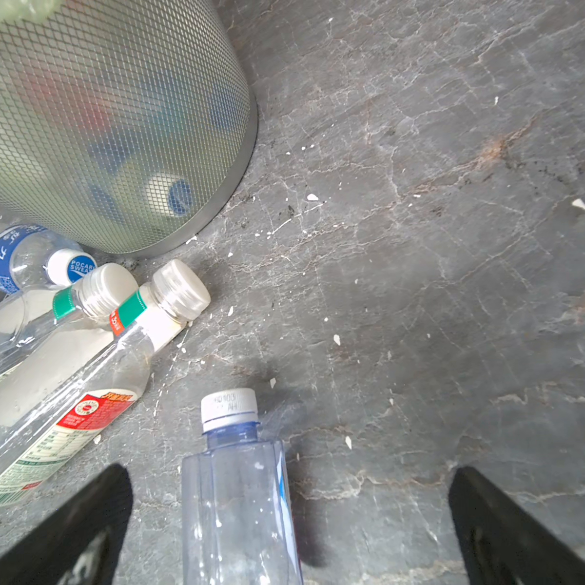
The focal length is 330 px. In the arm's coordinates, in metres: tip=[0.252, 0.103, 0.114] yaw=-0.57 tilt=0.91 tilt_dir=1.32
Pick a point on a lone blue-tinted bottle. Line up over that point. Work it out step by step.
Lone blue-tinted bottle: at (235, 496)
Spot straight below the gripper: (358, 456)
Gap right in the picture: about -0.050 m
Gap up in the picture: about -0.013 m
Picture right, in the arm's axes = (cos(yaw), sin(yaw)) = (cos(-0.57), sin(-0.57)) = (0.842, -0.540)
Picture up, in the arm's axes = (-sin(yaw), cos(yaw)) = (0.540, 0.842)
Move = gap right * picture right + gap up * picture up = -0.050 * (0.842, -0.540) + (-0.013) * (0.540, 0.842) = (-0.049, 0.016) m
New position = tip + move = (0.252, 0.103) + (-0.049, 0.016) = (0.203, 0.119) m
Distance to move = sqrt((-0.049)^2 + 0.016^2) = 0.052 m
Already lined up (within 0.02 m)? 0.052 >= 0.02, so no
